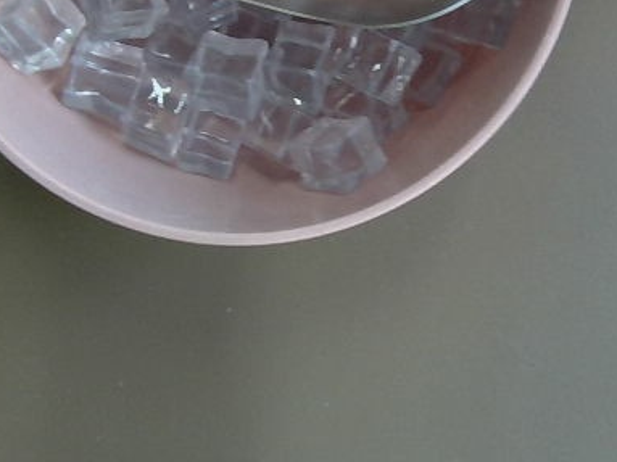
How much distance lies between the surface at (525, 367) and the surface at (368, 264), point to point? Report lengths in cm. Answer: 7.9 cm.
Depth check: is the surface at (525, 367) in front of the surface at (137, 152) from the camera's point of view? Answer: No.
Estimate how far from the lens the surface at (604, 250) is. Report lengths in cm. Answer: 30.7 cm.
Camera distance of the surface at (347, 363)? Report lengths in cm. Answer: 31.5 cm.
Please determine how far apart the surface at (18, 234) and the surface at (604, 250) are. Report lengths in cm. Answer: 24.3 cm.
